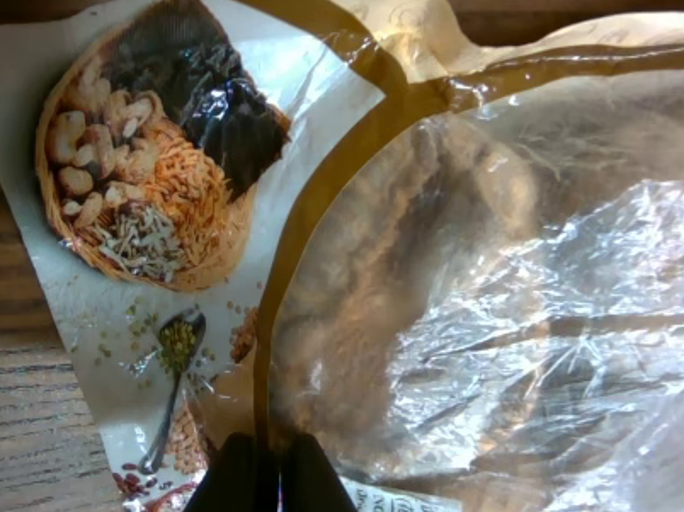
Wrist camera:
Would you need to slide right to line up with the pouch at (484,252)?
Yep
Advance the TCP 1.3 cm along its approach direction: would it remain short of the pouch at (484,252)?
Yep
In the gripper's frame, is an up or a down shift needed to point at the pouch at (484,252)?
Up
